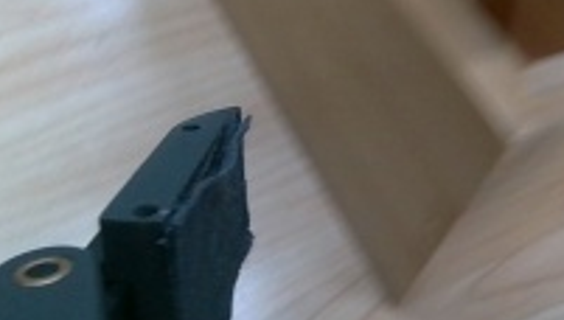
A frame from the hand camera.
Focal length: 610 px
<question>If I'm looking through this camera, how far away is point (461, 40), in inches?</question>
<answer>About 4.3 inches</answer>
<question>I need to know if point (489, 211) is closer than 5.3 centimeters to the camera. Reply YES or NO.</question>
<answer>NO</answer>
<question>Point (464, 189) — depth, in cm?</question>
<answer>About 11.6 centimeters</answer>
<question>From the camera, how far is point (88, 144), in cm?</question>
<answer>About 17.2 centimeters</answer>
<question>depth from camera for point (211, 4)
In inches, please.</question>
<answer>About 8.2 inches</answer>
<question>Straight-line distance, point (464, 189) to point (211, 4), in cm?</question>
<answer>About 12.5 centimeters</answer>
